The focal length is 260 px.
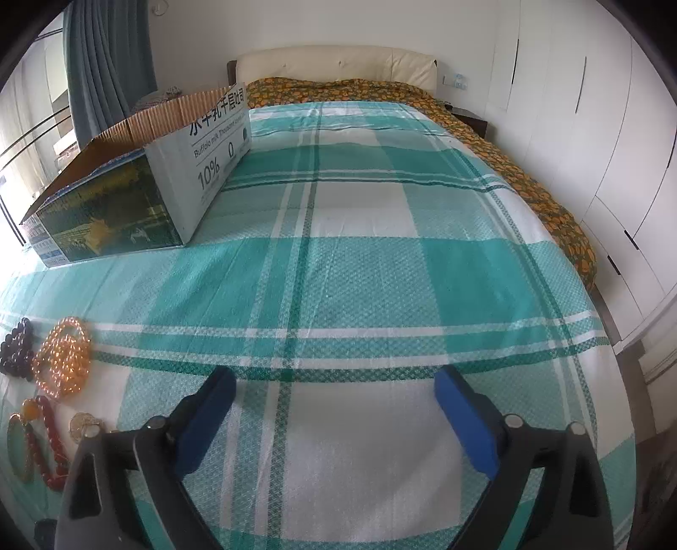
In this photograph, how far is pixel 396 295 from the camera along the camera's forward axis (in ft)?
0.463

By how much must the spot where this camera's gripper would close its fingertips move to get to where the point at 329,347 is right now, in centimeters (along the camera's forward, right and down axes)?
(-0.6, -0.3, -1.0)

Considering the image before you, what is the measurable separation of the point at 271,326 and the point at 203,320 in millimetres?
42

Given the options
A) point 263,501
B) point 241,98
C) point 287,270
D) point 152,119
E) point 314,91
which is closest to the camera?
point 263,501

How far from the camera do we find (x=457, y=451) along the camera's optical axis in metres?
0.089

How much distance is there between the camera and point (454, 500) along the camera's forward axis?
74 mm

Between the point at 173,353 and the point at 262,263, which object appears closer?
the point at 173,353

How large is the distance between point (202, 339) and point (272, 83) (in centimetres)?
205.6

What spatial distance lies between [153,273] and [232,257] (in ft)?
0.218

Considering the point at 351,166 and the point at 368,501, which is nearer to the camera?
the point at 368,501

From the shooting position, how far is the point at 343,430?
99 millimetres

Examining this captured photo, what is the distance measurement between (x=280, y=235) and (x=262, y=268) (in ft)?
0.104

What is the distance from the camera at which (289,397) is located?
0.356 feet

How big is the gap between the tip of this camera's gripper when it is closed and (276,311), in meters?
0.042

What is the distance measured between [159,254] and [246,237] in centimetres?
7.6

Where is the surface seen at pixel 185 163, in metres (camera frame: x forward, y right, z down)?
(0.142, -0.102, -0.090)

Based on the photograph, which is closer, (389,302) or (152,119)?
(389,302)

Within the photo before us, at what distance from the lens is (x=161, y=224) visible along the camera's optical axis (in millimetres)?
153

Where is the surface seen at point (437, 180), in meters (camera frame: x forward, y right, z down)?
(0.221, 0.101, -0.109)

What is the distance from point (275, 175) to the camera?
0.230m

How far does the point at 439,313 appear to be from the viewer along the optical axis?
13.3cm

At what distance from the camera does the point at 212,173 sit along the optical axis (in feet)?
0.614

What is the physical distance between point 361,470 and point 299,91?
6.670 feet

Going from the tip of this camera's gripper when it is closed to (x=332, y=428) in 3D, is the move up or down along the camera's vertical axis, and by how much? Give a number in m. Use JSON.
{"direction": "down", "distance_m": 0.021}

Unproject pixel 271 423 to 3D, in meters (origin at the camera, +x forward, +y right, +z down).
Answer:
(0.101, -0.027, 0.057)

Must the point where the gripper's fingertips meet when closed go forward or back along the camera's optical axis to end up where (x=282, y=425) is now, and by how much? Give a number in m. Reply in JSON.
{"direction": "back", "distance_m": 0.029}

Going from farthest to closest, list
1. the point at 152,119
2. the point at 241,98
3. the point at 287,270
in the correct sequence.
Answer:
the point at 152,119 > the point at 241,98 > the point at 287,270
